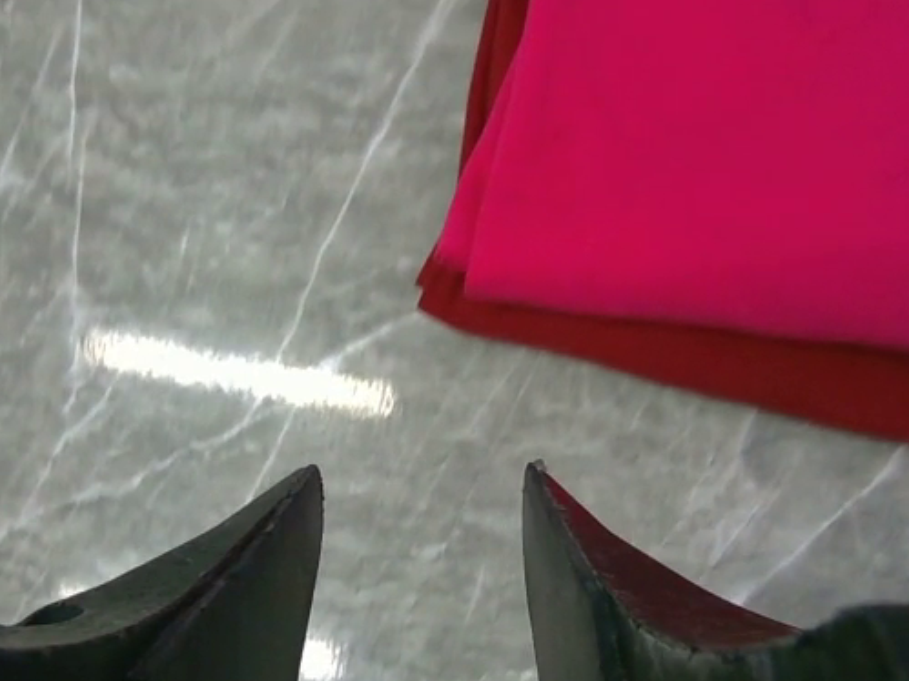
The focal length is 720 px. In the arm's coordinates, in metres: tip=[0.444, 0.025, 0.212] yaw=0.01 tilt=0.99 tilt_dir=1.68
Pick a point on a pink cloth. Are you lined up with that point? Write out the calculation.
Pink cloth: at (755, 148)
Going straight down, the gripper lands at: (500, 480)
Gap right in the picture ≈ 0.108 m
Gap up in the picture ≈ 0.134 m
Picture right, in the arm's axes = (cos(yaw), sin(yaw)) = (cos(0.01), sin(0.01)) = (1.000, 0.010)
Picture up, in the arm's axes = (-sin(yaw), cos(yaw)) = (-0.010, 1.000)
Move = gap right * picture right + gap up * picture up = 0.108 * (1.000, 0.010) + 0.134 * (-0.010, 1.000) = (0.107, 0.135) m
Target = tip + move = (0.444, 0.025) + (0.107, 0.135) = (0.551, 0.160) m
Length of the move = sqrt(0.107^2 + 0.135^2) = 0.172 m
Lined up (within 0.02 m)? 0.172 >= 0.02, so no
